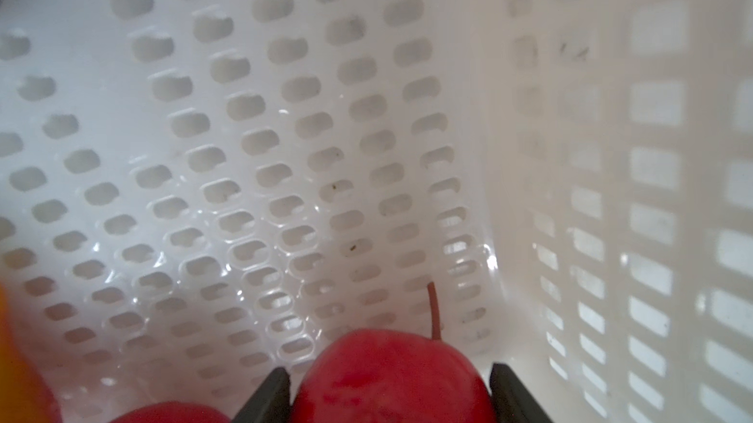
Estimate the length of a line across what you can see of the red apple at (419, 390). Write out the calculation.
Actual size ≈ 4.8 cm
Opposite edges: (299, 390), (487, 390)
Size in the image = 487 - 299 = 188 px
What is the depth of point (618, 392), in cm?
8.5
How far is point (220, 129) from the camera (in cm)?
9.0
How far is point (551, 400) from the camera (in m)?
0.114
